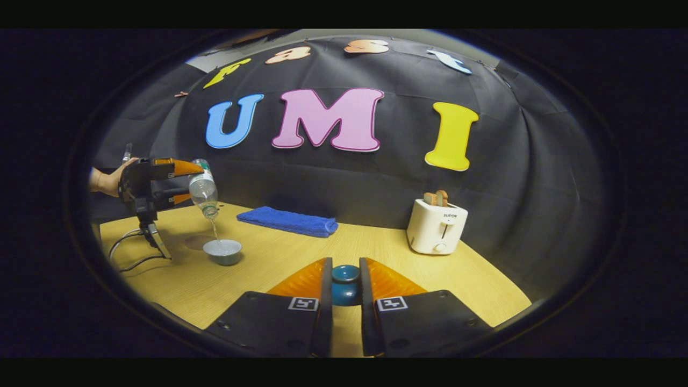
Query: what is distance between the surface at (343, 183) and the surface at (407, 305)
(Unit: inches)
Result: 21.8 inches
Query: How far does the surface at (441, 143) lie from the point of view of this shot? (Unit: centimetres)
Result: 51.2 centimetres
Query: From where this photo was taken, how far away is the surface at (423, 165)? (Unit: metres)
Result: 0.538 metres
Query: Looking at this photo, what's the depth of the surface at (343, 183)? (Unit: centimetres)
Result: 60.0 centimetres
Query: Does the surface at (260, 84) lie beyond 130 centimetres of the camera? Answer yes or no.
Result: no
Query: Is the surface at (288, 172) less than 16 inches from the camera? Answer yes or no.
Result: no
